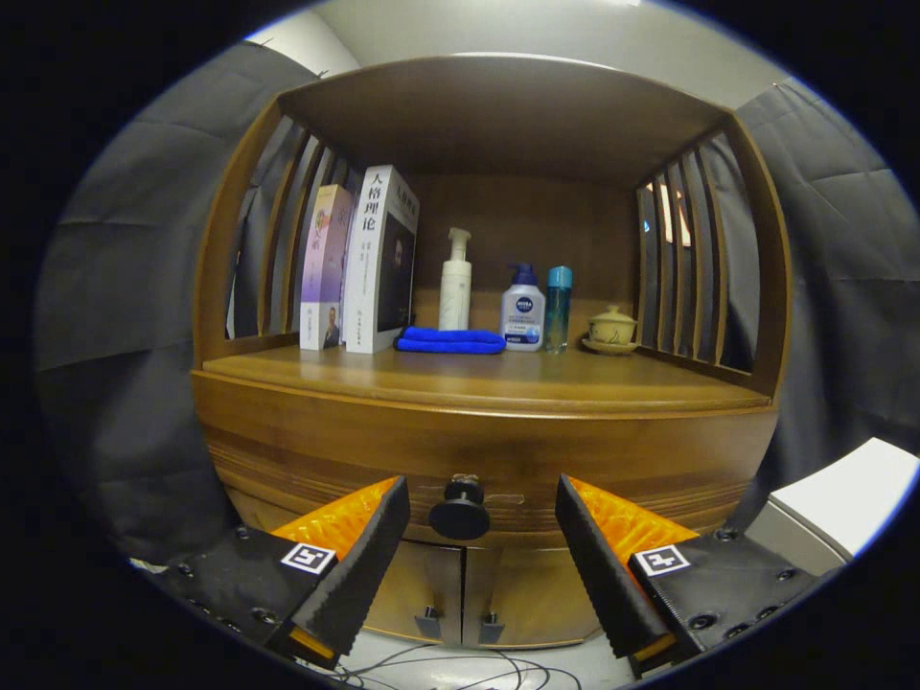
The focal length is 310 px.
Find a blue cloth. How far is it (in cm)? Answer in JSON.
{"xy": [419, 338], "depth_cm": 37.5}
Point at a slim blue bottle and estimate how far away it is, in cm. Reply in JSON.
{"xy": [559, 274], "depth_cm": 43.7}
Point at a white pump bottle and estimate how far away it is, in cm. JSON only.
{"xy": [457, 269], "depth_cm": 42.8}
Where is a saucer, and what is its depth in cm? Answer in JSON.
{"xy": [602, 348], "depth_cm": 45.1}
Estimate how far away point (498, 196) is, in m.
0.515
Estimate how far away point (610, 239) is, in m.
0.524
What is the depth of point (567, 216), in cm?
51.9
